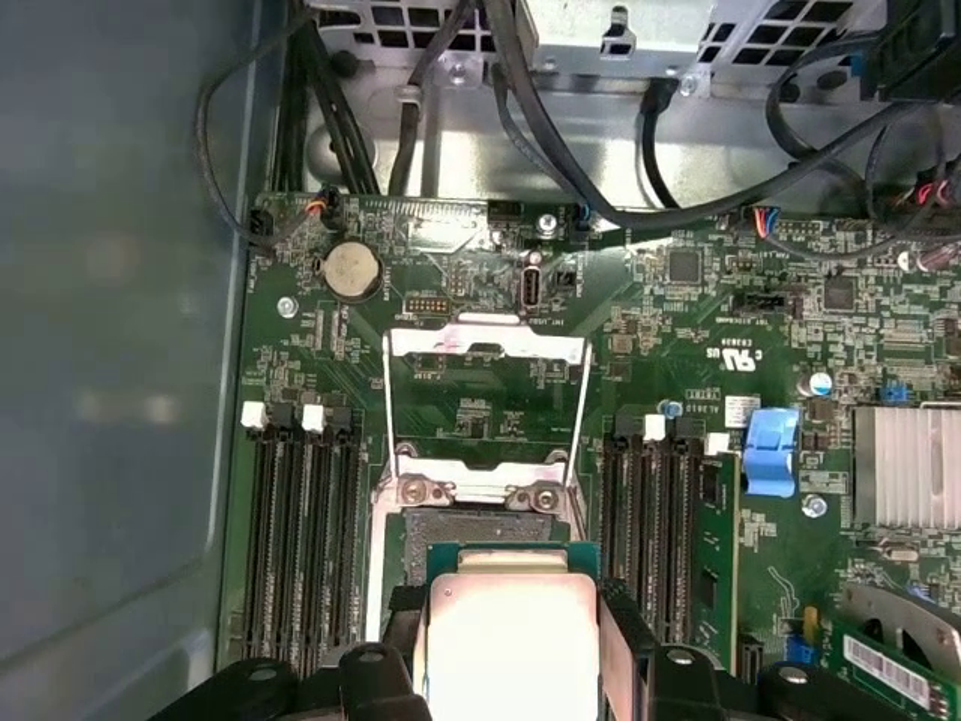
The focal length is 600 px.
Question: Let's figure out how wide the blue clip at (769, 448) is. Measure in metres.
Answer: From the image, the width of the blue clip at (769, 448) is estimated at 0.017 m.

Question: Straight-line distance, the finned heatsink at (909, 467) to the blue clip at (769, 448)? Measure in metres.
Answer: Straight-line distance, the finned heatsink at (909, 467) to the blue clip at (769, 448): 0.047 m.

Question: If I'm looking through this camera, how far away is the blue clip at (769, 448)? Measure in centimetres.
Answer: In camera coordinates, the blue clip at (769, 448) has a depth of 21.1 cm.

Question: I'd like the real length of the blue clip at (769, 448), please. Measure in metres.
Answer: The longest measurement of the blue clip at (769, 448) is around 0.032 m.

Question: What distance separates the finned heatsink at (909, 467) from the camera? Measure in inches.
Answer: The distance from the camera to the finned heatsink at (909, 467) is 8.1 in.

